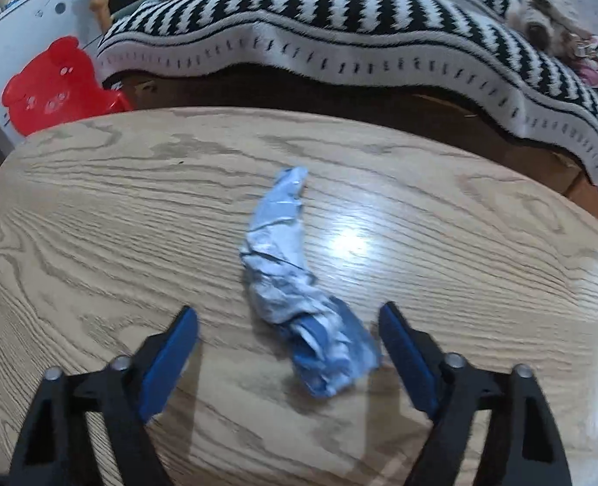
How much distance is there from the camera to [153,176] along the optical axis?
0.181 metres

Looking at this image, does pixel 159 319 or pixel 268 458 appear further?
pixel 159 319

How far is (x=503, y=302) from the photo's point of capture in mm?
126

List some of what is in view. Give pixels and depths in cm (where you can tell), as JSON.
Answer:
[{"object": "white cabinet", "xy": [19, 28]}, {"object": "table", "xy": [92, 223], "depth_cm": 16.5}, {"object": "red plastic stool", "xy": [56, 85]}]

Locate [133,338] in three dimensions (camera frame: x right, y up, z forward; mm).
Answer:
(-96, -57, 127)

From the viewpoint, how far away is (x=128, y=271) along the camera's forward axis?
0.146 meters

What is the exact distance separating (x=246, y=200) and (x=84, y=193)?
0.164 m

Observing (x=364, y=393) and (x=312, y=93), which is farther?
(x=312, y=93)

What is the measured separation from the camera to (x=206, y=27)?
16.82 inches

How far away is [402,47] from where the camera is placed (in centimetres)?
38.2

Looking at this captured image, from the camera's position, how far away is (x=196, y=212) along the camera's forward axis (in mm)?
163

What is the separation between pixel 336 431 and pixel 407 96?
22.87 inches

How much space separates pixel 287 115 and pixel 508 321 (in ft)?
0.724

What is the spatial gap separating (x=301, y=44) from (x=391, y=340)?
1.811 ft

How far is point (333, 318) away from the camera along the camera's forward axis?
0.329 ft

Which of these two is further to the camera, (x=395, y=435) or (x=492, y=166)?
(x=492, y=166)

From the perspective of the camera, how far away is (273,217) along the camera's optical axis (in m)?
0.130

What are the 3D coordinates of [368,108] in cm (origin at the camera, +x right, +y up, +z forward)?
(15.6, 29.5, 52.2)
